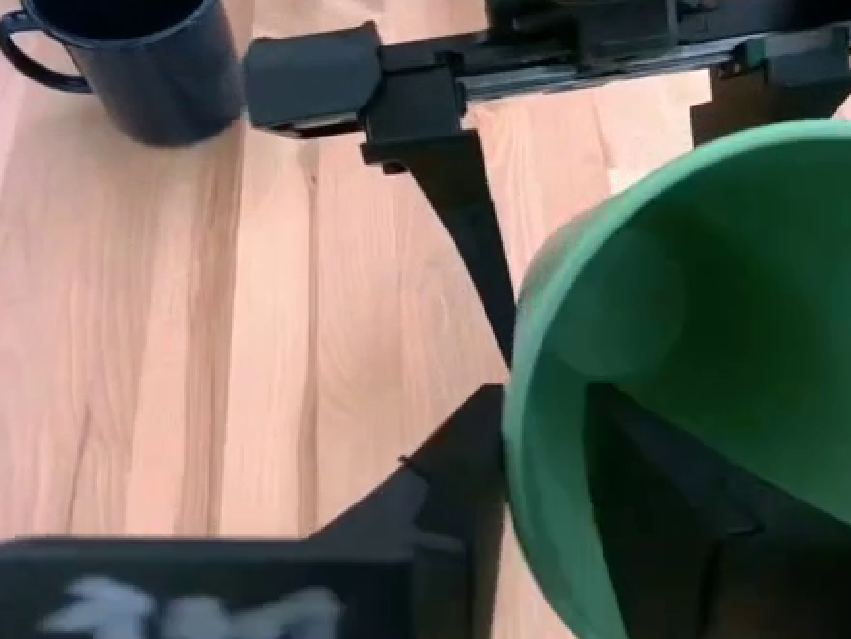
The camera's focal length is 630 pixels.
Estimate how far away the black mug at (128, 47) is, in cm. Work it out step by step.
Real size: about 12.8 cm
Edges: (0, 47), (234, 47)
Size in pixels = 234 - 0 = 234 px
Distance from the camera = focal length * real size / size in pixels = 630 * 12.8 / 234 = 34.5 cm
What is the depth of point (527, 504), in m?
0.09
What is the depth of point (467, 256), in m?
0.17
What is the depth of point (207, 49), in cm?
34.3
